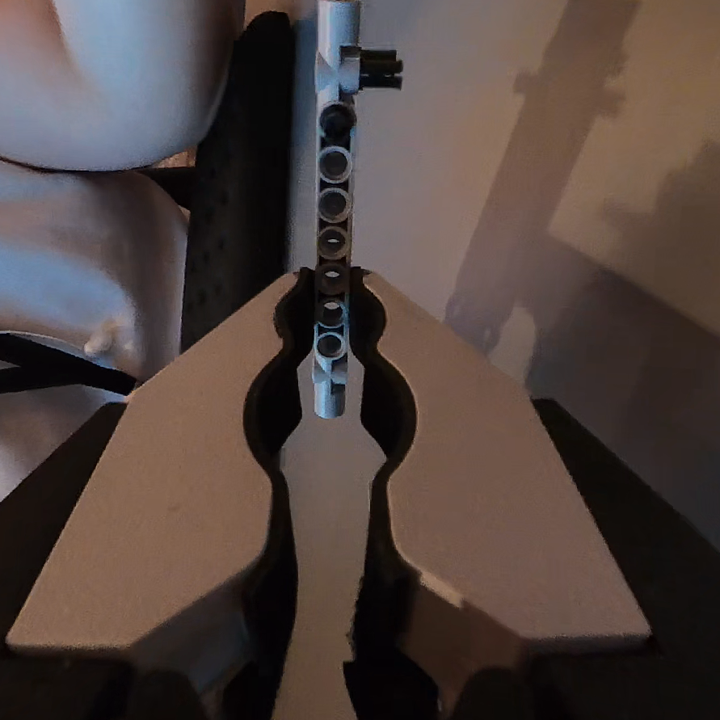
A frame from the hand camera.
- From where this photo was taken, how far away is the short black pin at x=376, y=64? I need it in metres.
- It's roughly 0.115 m from the lens.
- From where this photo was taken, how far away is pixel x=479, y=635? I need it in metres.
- It's roughly 0.067 m from the lens.
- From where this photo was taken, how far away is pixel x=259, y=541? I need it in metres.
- It's roughly 0.075 m from the lens.
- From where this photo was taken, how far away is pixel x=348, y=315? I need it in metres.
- It's roughly 0.134 m from the lens.
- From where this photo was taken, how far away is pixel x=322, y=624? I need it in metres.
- It's roughly 0.231 m from the lens.
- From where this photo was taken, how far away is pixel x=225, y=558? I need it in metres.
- It's roughly 0.073 m from the lens.
